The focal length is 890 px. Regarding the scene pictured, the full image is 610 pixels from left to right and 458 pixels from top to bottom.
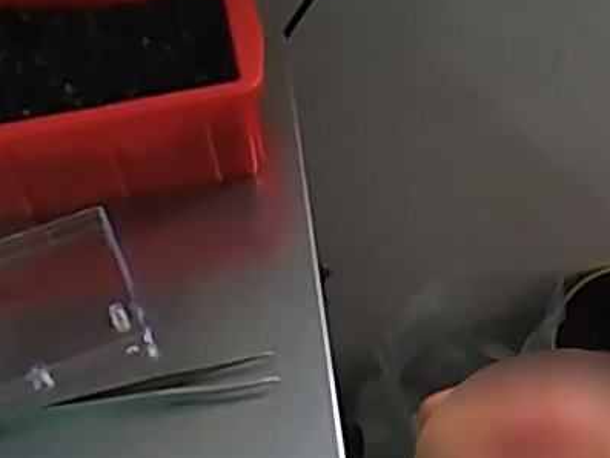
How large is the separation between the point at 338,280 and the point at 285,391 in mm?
558

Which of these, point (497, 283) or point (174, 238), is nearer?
point (174, 238)

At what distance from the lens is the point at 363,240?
0.892m

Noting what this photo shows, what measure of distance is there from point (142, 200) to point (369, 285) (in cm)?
49.9

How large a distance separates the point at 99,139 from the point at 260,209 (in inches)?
3.58

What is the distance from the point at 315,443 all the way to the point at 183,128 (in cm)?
16.2

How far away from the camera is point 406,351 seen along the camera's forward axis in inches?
33.29

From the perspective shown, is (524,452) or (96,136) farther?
(96,136)

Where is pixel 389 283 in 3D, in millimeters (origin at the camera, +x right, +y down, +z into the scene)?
(88, 57, 922)

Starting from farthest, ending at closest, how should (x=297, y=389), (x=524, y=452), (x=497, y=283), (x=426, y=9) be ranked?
(x=497, y=283)
(x=426, y=9)
(x=297, y=389)
(x=524, y=452)

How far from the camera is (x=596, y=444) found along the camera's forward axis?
0.788 feet

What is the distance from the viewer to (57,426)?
36.2 cm

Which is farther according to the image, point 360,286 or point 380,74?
point 360,286

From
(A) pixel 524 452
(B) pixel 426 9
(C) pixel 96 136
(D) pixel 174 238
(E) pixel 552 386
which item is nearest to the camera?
(A) pixel 524 452

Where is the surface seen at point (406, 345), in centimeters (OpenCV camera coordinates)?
(9.7, 11.0, 84.6)

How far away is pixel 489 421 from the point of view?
0.239 m

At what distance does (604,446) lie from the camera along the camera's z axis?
24.1 cm

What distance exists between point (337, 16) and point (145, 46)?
26.0 cm

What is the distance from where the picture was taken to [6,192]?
1.418 ft

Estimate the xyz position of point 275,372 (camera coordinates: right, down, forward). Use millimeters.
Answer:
(-12, 60, 370)

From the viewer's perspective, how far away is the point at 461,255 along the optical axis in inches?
35.24

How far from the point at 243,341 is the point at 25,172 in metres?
0.145

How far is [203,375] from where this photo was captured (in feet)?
1.218
